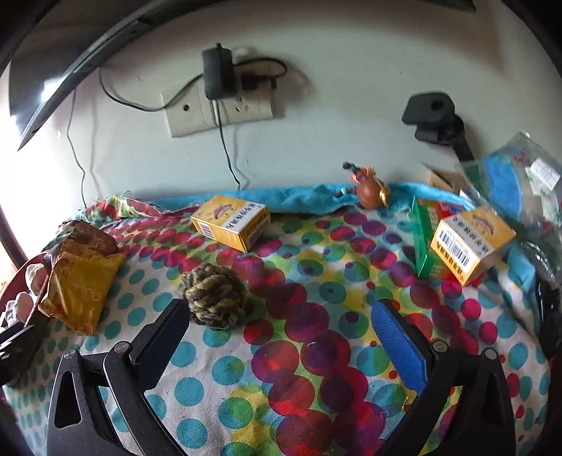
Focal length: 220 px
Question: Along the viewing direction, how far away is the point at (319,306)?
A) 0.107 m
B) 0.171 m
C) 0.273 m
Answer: B

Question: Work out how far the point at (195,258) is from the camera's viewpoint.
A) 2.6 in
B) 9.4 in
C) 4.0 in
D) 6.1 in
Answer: B

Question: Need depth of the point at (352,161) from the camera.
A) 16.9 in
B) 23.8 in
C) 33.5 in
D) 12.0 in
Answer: D

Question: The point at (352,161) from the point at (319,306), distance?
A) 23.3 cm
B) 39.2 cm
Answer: A

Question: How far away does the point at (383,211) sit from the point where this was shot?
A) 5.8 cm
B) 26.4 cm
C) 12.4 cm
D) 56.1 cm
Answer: B

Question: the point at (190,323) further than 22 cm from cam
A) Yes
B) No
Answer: B

